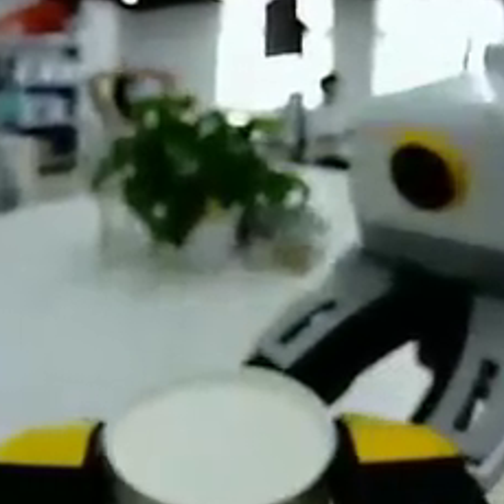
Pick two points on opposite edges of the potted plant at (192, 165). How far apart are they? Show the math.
Real size ≈ 31.5 cm
Opposite edges: (136, 112), (260, 230)
Apparent size = √((260 - 136)² + (230 - 112)²) = 171 px
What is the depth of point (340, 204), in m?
1.371
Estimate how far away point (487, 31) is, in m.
4.091
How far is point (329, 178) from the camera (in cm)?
177.1
